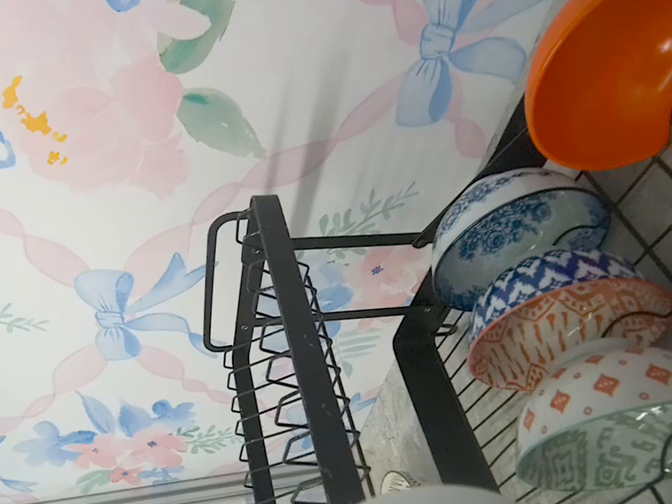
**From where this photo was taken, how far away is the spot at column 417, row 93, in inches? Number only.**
19.4

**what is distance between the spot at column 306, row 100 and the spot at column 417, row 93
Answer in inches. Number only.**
3.9

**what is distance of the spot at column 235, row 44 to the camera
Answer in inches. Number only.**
16.3

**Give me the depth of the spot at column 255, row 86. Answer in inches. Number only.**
17.3

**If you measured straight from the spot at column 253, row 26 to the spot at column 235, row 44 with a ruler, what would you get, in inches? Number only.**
0.7

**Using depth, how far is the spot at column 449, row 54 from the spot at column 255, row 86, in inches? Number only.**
6.6

